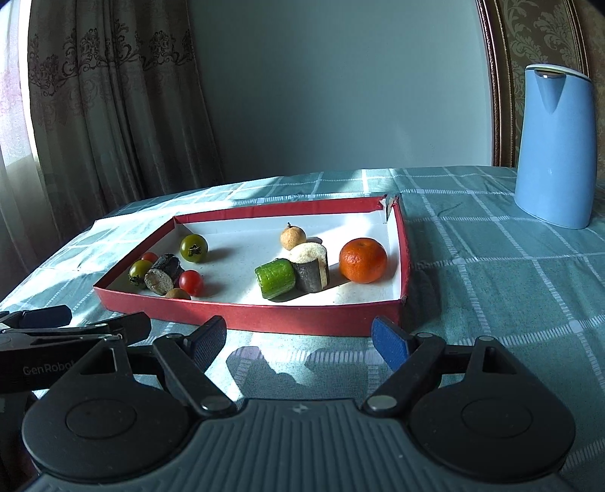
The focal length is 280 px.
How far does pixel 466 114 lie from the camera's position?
0.771 metres

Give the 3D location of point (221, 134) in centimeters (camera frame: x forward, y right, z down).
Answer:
(125.0, -37.3, -56.7)

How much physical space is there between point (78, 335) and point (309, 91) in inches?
44.27

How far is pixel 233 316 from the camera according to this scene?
20.8cm

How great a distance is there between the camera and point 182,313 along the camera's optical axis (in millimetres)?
224

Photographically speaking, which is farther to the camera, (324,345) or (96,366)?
(324,345)

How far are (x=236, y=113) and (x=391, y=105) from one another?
685 millimetres

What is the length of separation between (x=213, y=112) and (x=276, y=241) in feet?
3.780

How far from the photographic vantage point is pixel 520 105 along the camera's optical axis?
1.936 ft

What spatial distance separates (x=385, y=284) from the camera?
24.4 cm

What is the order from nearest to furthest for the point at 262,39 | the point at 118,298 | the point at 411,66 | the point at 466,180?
the point at 118,298 → the point at 466,180 → the point at 411,66 → the point at 262,39

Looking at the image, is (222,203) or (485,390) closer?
(485,390)

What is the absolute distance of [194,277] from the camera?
0.265 meters

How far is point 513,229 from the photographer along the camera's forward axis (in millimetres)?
285

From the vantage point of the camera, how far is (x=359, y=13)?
0.742 metres

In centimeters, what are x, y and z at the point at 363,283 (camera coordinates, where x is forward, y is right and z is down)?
(24.9, 5.8, 2.8)

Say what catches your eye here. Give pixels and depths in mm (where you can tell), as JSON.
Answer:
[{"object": "orange", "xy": [363, 260], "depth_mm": 233}, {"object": "shallow red box", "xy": [265, 316], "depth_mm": 198}, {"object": "tall blue jug", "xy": [554, 150]}]

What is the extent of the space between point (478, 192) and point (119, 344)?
50.4cm
